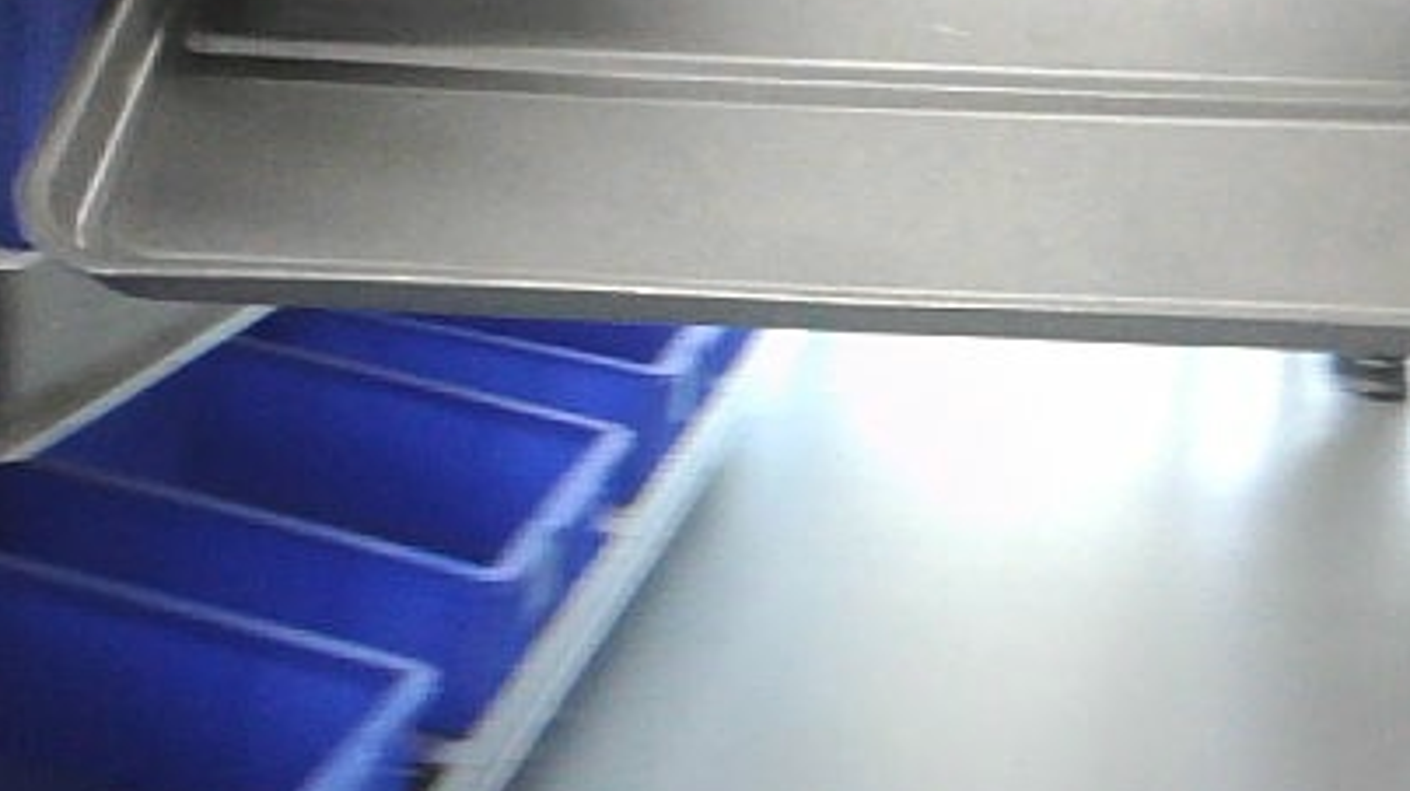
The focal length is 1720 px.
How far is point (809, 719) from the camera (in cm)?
197.2
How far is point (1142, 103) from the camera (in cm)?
24.9
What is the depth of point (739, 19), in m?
0.259
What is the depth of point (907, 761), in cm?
186.1
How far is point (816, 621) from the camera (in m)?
2.226
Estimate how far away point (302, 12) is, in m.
0.261
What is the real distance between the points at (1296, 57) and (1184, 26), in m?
0.017
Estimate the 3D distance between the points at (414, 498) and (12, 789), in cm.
57.4
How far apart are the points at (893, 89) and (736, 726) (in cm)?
174.1
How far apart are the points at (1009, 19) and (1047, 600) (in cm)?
196.4
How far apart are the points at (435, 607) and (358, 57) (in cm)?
121.6
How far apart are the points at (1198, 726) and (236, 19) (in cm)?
177.7
